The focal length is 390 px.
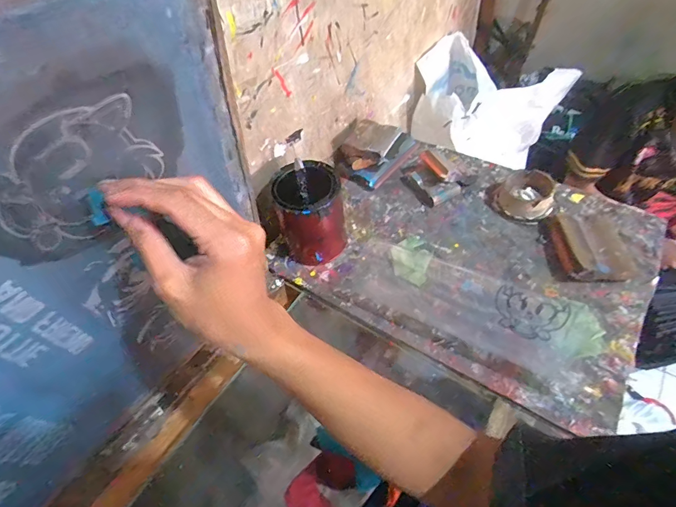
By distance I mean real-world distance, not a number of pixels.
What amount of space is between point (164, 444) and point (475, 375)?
0.43 m

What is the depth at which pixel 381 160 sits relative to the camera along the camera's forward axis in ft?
2.32

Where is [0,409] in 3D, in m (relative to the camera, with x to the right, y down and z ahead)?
(-0.246, 0.114, 0.292)

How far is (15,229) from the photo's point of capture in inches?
9.04

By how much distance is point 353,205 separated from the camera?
719 mm

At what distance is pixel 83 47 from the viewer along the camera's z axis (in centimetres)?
20.4

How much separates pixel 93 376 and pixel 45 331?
0.348 ft

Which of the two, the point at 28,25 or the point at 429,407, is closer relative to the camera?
the point at 28,25

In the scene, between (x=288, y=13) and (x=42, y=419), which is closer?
(x=42, y=419)

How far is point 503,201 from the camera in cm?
66.9

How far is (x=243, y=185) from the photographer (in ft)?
1.30

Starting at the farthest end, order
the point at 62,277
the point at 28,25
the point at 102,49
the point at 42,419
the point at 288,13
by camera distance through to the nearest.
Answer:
1. the point at 288,13
2. the point at 42,419
3. the point at 62,277
4. the point at 102,49
5. the point at 28,25

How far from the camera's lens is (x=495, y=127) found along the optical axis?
0.91m

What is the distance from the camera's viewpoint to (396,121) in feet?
2.98

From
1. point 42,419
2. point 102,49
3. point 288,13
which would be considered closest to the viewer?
point 102,49

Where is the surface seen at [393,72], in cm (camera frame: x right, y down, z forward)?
(12.1, -38.9, 81.6)

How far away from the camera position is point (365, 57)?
0.71 meters

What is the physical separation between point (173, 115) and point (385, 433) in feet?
0.99

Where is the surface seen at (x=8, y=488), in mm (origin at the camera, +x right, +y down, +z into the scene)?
(-281, 200, 343)

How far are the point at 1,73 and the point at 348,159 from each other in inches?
23.37

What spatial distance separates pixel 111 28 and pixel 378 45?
0.61 metres

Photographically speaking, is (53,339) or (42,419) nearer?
(53,339)

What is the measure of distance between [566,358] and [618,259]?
18.8 cm
